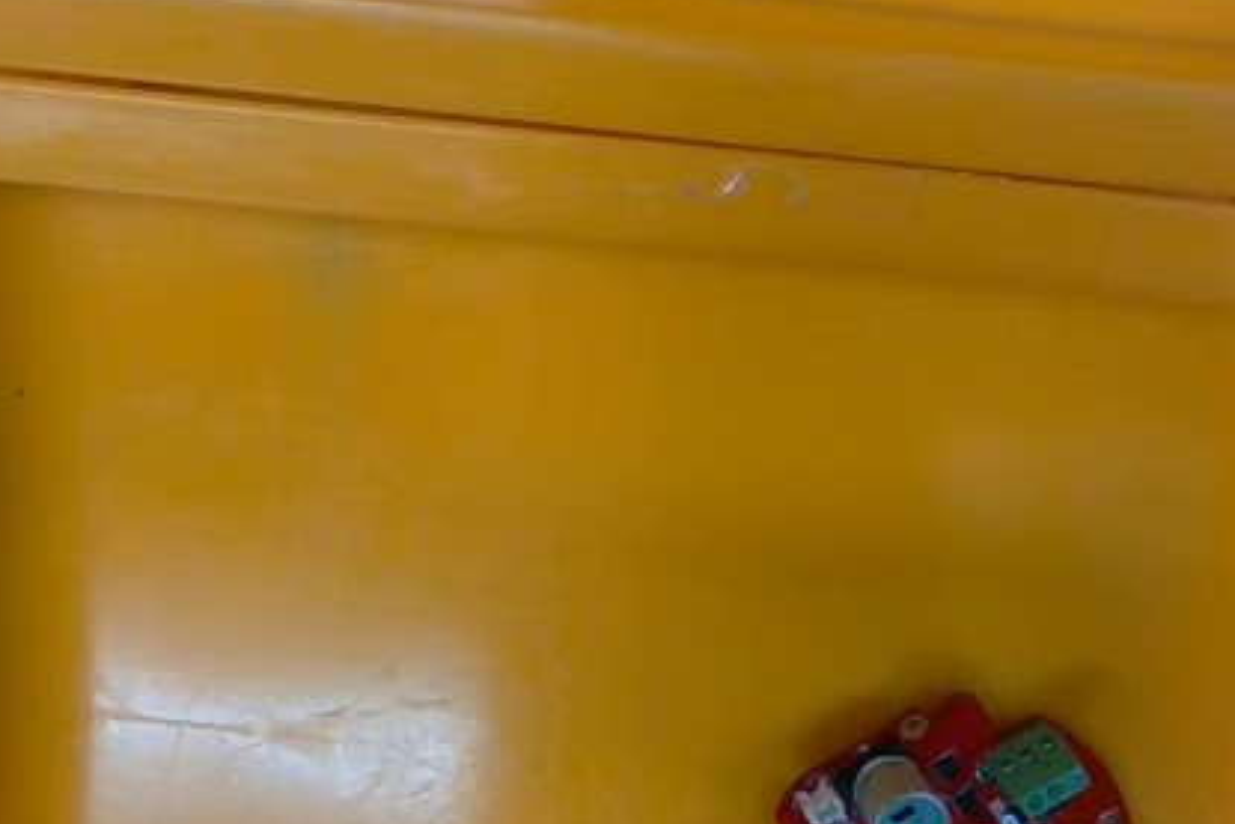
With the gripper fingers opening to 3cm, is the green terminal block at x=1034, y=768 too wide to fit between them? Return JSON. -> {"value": false}
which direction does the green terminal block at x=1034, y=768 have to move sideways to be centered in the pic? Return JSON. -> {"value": "left"}
